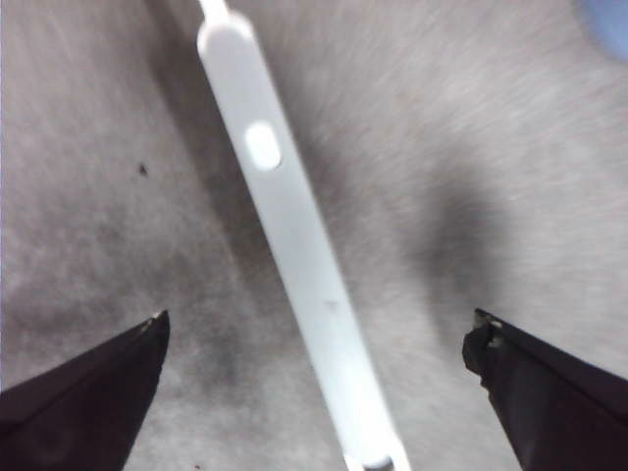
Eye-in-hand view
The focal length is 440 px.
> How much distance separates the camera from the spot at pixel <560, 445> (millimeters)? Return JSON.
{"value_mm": 93}
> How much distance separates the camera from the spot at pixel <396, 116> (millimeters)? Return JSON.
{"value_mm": 169}
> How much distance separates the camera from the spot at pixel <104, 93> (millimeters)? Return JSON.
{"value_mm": 159}
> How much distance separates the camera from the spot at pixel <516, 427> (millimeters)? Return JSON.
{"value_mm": 110}
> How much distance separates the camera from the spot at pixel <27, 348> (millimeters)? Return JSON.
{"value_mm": 150}
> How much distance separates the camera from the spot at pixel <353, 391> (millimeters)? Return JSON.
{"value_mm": 152}
